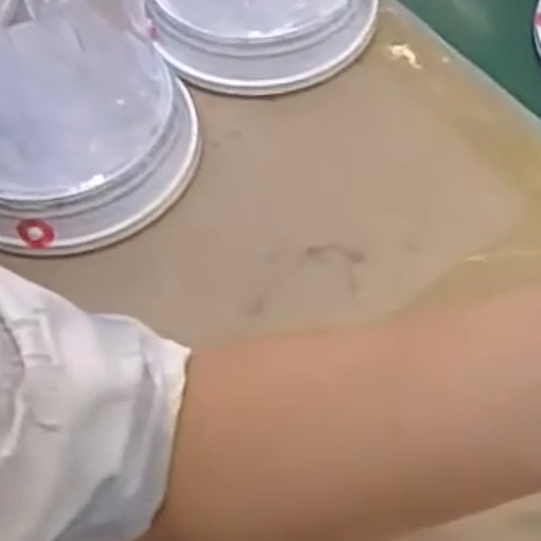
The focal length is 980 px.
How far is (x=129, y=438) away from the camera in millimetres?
364

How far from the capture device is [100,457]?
0.357m

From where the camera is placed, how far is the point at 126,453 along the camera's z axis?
14.31 inches

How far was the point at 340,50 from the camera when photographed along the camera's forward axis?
0.616 meters

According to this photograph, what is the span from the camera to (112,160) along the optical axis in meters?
0.554

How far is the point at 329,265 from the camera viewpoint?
563 millimetres

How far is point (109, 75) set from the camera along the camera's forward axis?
0.582m

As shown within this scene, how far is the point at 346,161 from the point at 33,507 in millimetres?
313

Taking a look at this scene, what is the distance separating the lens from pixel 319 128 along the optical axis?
60.9 centimetres

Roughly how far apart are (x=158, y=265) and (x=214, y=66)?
0.127 meters

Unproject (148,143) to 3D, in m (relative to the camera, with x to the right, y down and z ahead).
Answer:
(-0.067, -0.071, 0.563)

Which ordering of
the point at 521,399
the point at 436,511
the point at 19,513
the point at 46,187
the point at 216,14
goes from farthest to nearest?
1. the point at 216,14
2. the point at 46,187
3. the point at 19,513
4. the point at 436,511
5. the point at 521,399

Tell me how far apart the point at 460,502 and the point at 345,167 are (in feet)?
1.050

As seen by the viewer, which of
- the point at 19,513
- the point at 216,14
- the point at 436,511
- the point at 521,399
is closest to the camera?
the point at 521,399

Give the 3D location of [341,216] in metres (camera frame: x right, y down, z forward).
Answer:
(0.042, -0.032, 0.571)

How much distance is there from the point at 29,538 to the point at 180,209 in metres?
0.280

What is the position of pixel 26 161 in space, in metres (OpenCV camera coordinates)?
(-0.130, -0.058, 0.551)

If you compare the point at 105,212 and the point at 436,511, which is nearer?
the point at 436,511

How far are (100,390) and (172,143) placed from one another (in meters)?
0.241

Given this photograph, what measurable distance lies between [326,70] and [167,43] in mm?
99

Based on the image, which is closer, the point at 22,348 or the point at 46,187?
the point at 22,348

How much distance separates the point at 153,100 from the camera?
582 mm

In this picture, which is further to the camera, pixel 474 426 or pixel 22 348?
pixel 22 348
